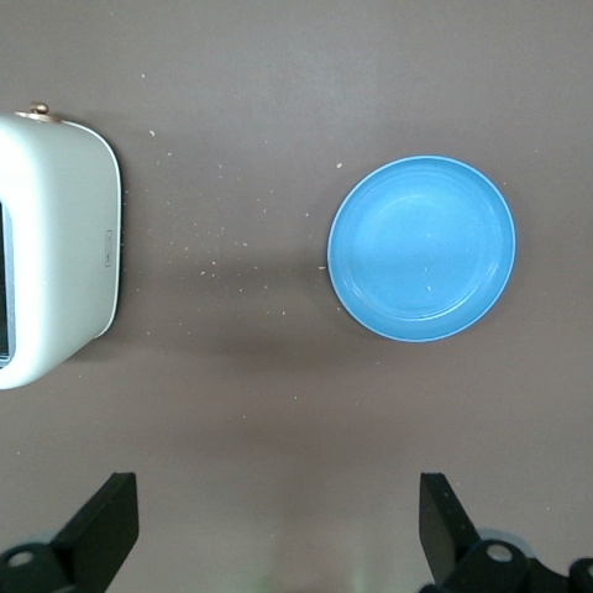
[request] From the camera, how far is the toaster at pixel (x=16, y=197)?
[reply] 14 in.
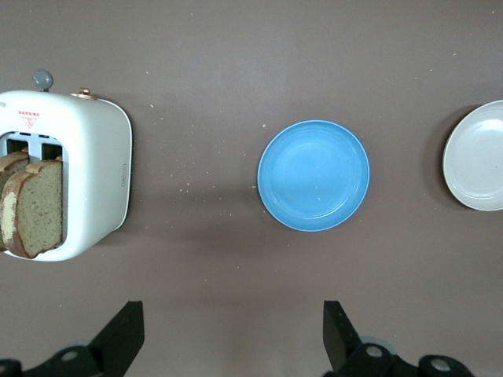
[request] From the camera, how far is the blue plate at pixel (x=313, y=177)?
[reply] 22 in.
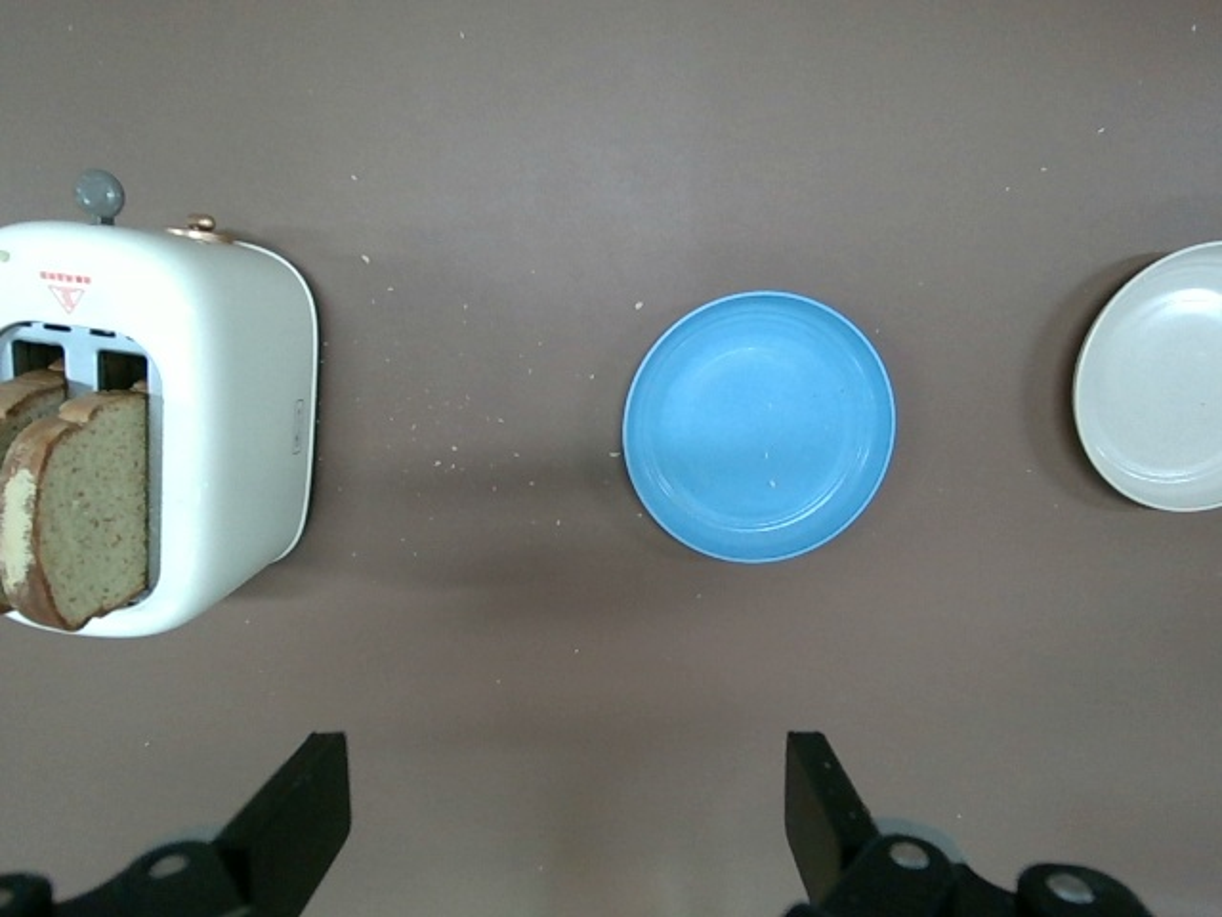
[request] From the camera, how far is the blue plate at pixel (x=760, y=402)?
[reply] 22 in.
